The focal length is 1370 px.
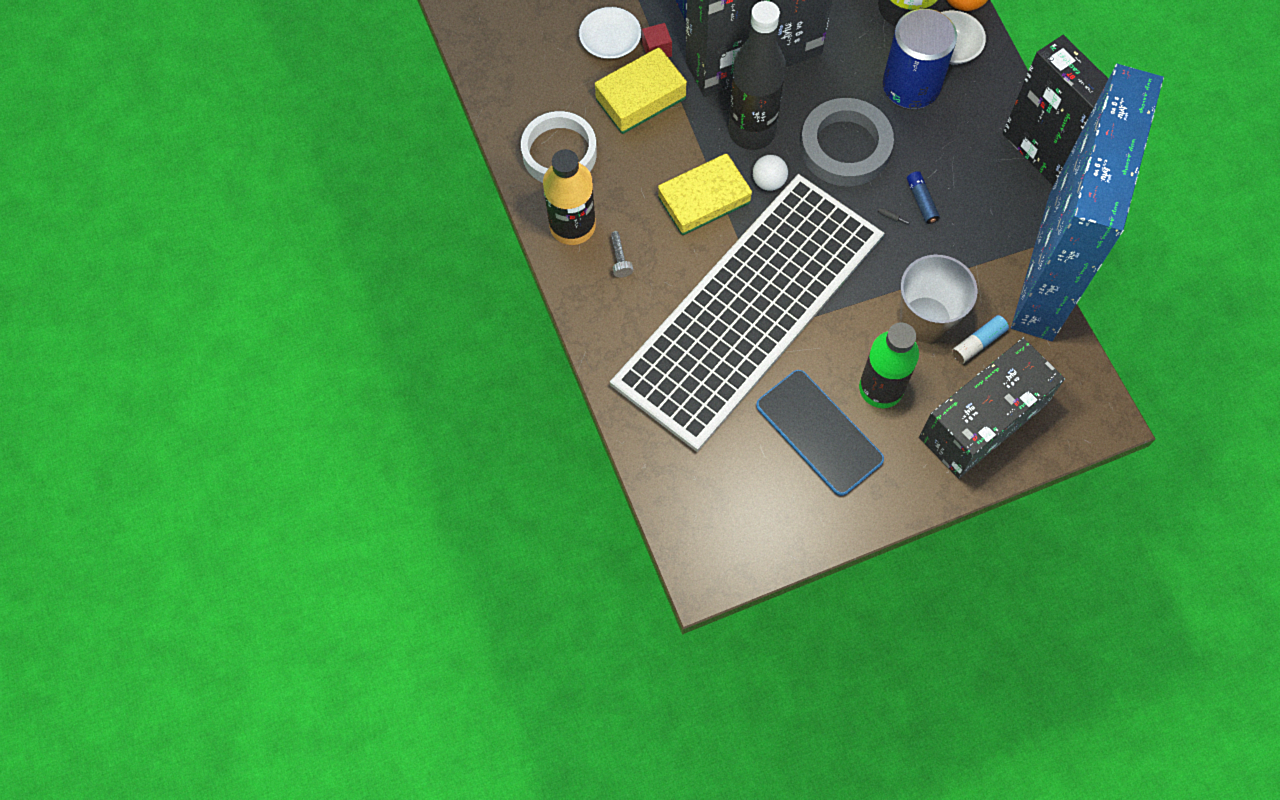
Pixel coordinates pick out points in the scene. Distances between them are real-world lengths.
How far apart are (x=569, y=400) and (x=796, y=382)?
0.879 metres

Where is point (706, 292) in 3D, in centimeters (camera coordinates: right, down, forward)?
(7.8, -12.7, 162.0)

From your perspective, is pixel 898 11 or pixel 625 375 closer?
pixel 625 375

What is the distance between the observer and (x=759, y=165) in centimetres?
166.1

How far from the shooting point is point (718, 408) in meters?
1.565

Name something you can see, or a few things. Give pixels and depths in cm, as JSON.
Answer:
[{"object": "battery", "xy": [980, 339], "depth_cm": 159.0}, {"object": "box", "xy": [990, 407], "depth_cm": 149.6}]

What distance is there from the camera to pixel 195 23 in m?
2.723

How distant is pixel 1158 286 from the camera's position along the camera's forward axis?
248.0cm

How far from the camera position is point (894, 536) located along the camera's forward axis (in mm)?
1525

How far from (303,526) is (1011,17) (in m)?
1.663

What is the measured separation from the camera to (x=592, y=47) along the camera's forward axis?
69.54 inches

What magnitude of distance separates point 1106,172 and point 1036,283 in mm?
161

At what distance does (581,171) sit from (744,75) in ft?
0.720

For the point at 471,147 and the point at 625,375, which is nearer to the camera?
the point at 625,375

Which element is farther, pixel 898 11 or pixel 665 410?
pixel 898 11

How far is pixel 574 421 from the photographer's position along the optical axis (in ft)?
7.862

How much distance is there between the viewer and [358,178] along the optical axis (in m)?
2.585

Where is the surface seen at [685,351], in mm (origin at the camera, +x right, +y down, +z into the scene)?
(53, -56, 1596)
